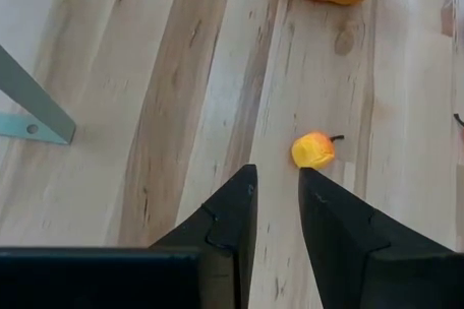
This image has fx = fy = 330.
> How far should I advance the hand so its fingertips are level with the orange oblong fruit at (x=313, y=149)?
127 millimeters
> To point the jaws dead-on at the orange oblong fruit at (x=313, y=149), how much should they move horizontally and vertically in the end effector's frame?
38 millimeters to the right / 42 millimeters down
